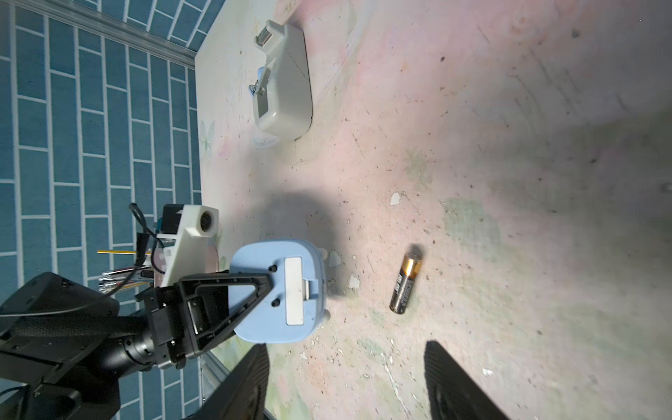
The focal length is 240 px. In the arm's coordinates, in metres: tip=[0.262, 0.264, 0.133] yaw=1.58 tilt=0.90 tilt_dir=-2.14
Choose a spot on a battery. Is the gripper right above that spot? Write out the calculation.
Battery: at (411, 263)
Going straight down, the gripper lands at: (457, 288)
Offset right in the image ≈ -0.030 m
Offset up in the image ≈ 0.014 m
Image right, in the arm's axes = (cos(yaw), sin(yaw)) = (cos(1.58), sin(1.58)) = (-0.009, 1.000)
Image up, in the arm's axes = (-sin(yaw), cos(yaw)) = (-1.000, -0.009)
Move = offset right × image right + offset up × image up = -0.030 × (-0.009, 1.000) + 0.014 × (-1.000, -0.009) = (-0.014, -0.030) m
Target = tip + move = (0.262, 0.264) + (-0.014, -0.030) = (0.248, 0.234) m
Length of the move = √((-0.014)² + (-0.030)²) = 0.033 m
Lined up (within 0.02 m)? 0.033 ≥ 0.02, so no
